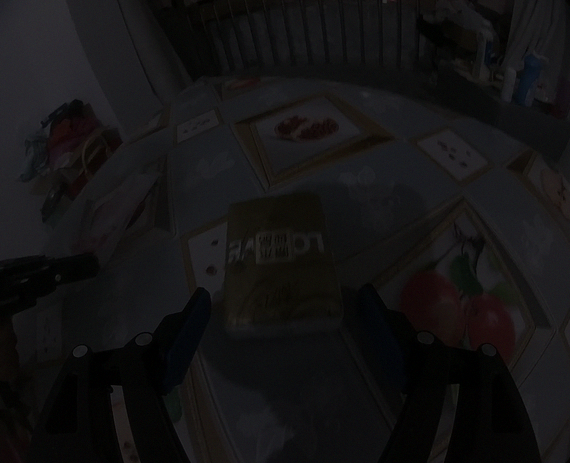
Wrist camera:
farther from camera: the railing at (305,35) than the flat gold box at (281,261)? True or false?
true

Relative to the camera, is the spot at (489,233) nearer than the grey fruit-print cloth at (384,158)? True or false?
true

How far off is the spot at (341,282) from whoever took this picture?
about 5.1 inches

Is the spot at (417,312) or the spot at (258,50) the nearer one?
the spot at (417,312)

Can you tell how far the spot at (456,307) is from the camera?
about 4.2 inches

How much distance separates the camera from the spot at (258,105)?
about 10.8 inches

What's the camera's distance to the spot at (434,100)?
about 45.6 inches

